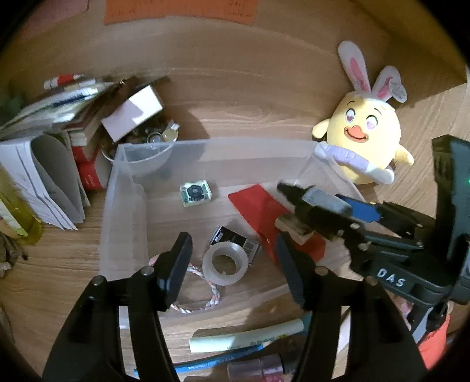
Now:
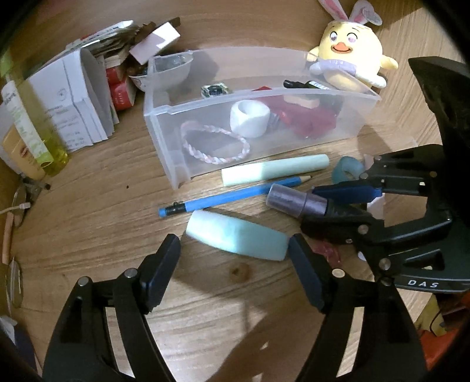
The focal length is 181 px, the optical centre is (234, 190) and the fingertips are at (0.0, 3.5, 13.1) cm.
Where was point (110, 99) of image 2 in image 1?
[79, 180]
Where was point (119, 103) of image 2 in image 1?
[89, 185]
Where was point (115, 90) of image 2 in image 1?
[84, 171]
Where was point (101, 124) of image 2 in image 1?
[66, 215]
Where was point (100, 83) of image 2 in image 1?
[63, 168]
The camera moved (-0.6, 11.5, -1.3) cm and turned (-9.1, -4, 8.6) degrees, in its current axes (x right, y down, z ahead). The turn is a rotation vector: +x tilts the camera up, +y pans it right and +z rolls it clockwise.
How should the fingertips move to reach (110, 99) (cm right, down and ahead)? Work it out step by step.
In image 1: (79, 180)
Lens distortion: too large to triangulate
Estimated depth ≈ 18.2 cm
Right of the camera ≈ -17.1 cm
Down from the camera ≈ -12.4 cm
From the fingertips = (right, down, depth) - fingertips = (-17.1, -12.4, 18.2) - (0.0, 3.5, 13.1) = (-17.1, -15.9, 5.1) cm
Between the fingers? no
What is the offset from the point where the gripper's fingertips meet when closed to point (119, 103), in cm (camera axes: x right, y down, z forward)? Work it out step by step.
In image 1: (89, 185)
Lens distortion: too large to triangulate
Estimated depth ≈ 20.2 cm
Right of the camera ≈ -16.8 cm
Down from the camera ≈ -12.5 cm
From the fingertips = (right, down, depth) - fingertips = (-16.8, -12.5, 20.2) - (0.0, 3.5, 13.1) = (-16.8, -16.0, 7.1) cm
Between the fingers? no
